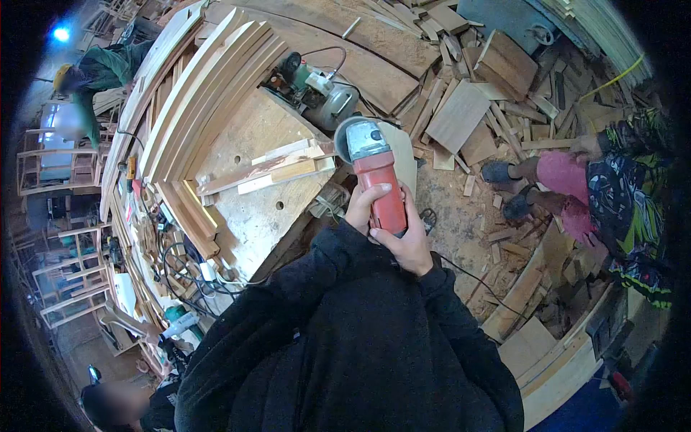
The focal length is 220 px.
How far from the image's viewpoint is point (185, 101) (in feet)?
1.24

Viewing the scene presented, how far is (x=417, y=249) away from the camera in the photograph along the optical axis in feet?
1.12

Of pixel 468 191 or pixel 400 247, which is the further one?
pixel 468 191

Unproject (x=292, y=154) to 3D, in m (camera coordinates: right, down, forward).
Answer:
(-0.116, -0.131, 0.459)

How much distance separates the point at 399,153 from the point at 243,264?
2.679 ft

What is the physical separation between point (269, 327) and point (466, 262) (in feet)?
3.87

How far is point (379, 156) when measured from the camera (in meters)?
0.33

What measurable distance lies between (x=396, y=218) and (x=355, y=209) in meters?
0.07

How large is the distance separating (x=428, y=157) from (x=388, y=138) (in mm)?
315

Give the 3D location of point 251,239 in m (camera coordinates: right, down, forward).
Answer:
(-0.260, 0.068, 0.566)

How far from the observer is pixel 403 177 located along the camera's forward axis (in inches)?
41.30

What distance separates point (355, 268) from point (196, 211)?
0.53 metres

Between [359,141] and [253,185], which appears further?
[253,185]

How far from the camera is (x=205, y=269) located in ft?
1.90

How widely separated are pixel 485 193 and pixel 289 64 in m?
1.13

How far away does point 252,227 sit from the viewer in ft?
1.84

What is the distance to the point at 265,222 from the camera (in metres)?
0.55

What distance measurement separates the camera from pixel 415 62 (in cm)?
98.9

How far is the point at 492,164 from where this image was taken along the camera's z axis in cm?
98.5

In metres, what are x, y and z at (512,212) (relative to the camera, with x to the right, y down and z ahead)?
(0.938, -0.013, 0.990)

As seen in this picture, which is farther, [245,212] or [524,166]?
[524,166]

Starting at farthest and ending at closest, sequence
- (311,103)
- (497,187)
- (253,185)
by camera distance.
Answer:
1. (497,187)
2. (311,103)
3. (253,185)

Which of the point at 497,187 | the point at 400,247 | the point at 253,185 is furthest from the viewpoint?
the point at 497,187
